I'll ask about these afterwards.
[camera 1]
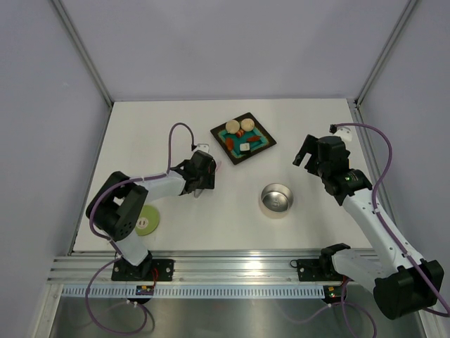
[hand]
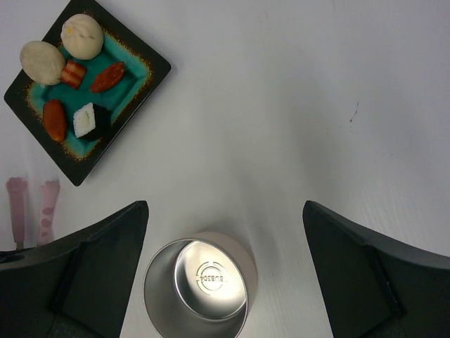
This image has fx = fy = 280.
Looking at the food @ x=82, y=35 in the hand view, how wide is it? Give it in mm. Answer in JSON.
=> {"value_mm": 56}
